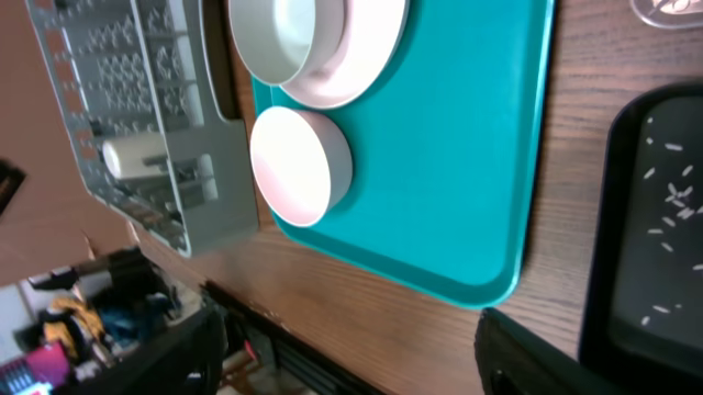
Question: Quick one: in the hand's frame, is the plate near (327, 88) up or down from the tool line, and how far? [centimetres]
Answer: 2.5cm up.

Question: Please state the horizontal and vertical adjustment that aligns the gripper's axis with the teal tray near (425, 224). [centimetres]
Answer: 6.8cm to the right and 8.4cm down.

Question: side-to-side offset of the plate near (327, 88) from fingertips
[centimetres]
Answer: 2.1cm to the left.

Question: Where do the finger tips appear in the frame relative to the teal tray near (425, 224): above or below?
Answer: Below.

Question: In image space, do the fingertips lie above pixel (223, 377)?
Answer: Yes.

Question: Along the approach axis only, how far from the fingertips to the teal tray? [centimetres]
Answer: 20.8cm.

